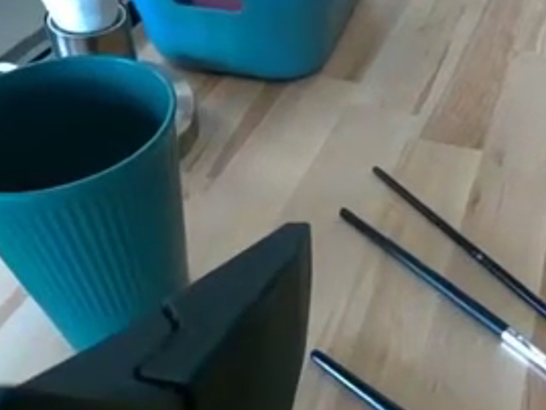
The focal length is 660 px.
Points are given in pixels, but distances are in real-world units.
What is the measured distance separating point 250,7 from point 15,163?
0.565 feet

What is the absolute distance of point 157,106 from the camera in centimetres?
25.8

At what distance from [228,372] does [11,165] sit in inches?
8.98

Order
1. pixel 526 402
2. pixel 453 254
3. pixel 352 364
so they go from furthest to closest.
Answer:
pixel 453 254 > pixel 352 364 > pixel 526 402

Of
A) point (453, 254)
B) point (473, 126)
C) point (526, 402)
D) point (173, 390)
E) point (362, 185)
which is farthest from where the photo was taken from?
point (473, 126)

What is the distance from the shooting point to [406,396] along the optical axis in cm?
26.1

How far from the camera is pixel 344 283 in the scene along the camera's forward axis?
1.008ft

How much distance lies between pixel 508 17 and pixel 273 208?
25.9cm

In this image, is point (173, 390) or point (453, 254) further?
point (453, 254)

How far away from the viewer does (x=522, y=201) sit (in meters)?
0.330

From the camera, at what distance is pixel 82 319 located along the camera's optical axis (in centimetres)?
27.1

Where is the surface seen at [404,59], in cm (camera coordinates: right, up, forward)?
(9.1, 10.0, 44.0)

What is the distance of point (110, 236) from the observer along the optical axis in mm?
239

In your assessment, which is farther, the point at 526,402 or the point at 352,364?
the point at 352,364

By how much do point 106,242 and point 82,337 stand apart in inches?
2.45

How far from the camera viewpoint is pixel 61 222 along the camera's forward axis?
226mm

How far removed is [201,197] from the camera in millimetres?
361

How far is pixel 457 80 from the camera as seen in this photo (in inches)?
16.35

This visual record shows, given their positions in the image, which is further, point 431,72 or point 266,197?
point 431,72

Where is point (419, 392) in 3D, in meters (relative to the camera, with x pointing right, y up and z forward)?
(0.059, -0.075, 0.262)

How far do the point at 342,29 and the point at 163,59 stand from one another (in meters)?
0.124

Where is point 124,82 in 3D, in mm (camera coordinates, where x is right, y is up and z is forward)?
(-56, 48, 265)

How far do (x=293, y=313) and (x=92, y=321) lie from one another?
19.4cm
